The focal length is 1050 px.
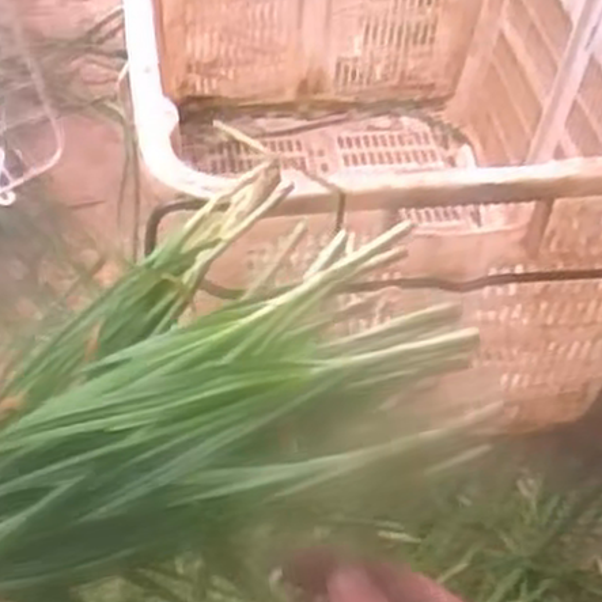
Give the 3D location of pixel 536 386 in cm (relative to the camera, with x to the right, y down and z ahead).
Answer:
(22.7, 8.5, 105.2)

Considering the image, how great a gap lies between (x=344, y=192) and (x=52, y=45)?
3.361 ft

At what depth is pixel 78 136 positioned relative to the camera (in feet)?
4.79

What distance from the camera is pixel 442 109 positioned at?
1.50 meters

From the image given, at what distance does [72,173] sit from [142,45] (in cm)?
58.8

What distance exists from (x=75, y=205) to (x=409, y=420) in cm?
55.5

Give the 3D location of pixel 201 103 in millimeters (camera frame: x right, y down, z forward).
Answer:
(-141, -273, 1491)

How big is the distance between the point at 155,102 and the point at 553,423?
527mm

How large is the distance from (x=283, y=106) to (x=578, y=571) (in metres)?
0.79

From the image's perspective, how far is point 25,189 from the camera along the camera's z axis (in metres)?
1.40

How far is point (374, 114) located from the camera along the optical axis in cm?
152.6

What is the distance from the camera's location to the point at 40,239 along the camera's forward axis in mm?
1327

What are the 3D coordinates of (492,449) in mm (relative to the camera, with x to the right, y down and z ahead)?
(190, 150, 1072)

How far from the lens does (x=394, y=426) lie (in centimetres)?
104.3

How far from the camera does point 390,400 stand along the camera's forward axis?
102.6 centimetres

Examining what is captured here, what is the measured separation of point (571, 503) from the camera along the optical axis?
3.470ft

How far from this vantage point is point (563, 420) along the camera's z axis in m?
1.09
